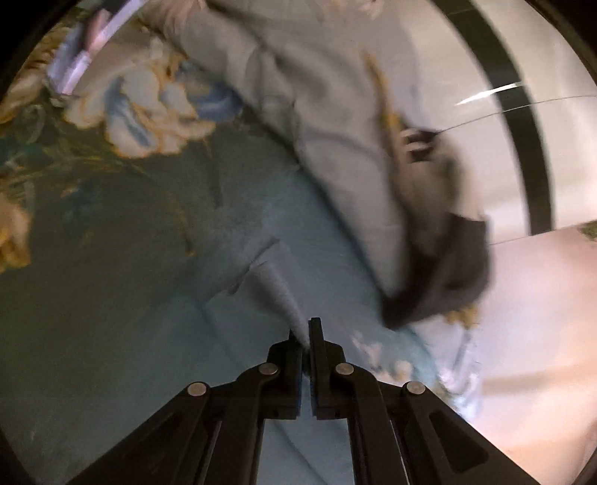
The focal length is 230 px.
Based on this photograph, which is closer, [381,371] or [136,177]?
[136,177]

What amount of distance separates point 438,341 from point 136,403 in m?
0.49

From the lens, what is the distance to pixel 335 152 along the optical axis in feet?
0.67

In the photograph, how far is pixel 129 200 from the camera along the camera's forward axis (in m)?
0.13

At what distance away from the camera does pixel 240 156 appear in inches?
7.90

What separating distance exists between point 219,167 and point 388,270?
224 millimetres

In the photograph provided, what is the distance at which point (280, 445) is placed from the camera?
17.5 centimetres

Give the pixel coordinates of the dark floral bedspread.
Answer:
[93, 261]

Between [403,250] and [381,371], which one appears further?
[381,371]

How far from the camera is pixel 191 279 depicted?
157 millimetres

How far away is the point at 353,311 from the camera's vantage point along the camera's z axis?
279 mm

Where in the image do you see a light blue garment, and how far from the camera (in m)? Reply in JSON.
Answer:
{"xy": [284, 239], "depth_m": 0.222}

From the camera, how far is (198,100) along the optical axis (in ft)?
0.57

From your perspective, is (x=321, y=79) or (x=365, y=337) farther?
(x=365, y=337)

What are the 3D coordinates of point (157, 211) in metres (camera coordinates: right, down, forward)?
(-0.109, -0.038, 0.145)

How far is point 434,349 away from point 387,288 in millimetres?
240

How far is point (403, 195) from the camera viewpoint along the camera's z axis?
9.15 inches

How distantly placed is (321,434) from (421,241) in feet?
0.83

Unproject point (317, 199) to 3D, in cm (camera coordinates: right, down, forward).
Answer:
(1.8, -7.3, 26.2)
